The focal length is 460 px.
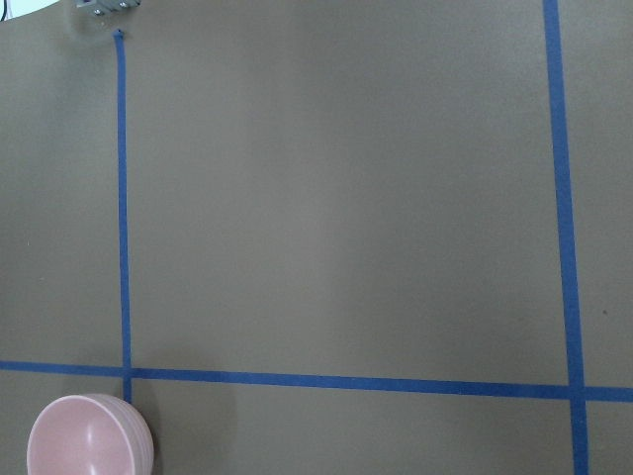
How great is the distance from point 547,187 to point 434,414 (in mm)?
187

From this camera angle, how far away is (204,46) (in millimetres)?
422

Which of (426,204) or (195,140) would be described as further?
(195,140)

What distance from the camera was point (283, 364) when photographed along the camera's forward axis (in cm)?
38.6

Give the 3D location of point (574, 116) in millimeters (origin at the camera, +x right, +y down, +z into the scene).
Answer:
(182, -85, 322)

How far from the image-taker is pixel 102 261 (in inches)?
17.77

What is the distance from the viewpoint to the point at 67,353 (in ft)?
1.514

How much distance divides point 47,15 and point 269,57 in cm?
27.3

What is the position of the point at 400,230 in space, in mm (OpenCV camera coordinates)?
(65, -5, 359)

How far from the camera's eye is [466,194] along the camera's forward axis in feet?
1.127

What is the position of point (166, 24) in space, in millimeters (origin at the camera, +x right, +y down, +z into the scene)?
(-144, -203, 436)

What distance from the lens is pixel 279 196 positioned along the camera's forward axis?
39.3 cm

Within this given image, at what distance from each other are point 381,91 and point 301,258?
15.1 cm

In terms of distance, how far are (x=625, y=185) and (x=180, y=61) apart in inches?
15.05

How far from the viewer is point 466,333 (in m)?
0.340

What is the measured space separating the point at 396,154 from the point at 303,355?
181 mm

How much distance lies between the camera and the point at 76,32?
0.472 metres

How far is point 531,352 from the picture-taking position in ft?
1.068

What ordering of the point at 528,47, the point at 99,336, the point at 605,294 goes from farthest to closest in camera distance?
1. the point at 99,336
2. the point at 528,47
3. the point at 605,294

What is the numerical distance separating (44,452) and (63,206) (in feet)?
0.770

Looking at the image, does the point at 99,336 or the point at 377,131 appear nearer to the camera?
the point at 377,131

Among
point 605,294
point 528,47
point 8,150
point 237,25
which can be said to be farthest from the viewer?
point 8,150

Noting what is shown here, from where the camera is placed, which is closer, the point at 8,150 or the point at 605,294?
the point at 605,294
